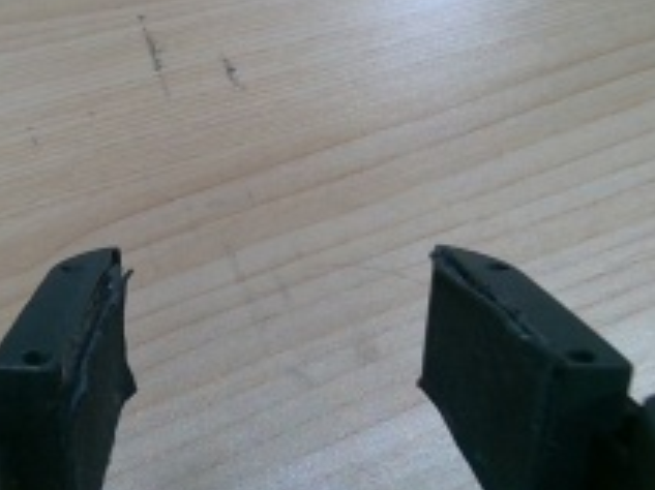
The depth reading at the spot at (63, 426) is 0.069 m.
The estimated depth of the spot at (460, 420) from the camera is 0.099 m.
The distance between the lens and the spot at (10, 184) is 0.183 m.
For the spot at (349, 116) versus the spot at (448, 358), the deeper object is the spot at (349, 116).
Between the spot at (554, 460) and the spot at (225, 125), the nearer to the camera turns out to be the spot at (554, 460).
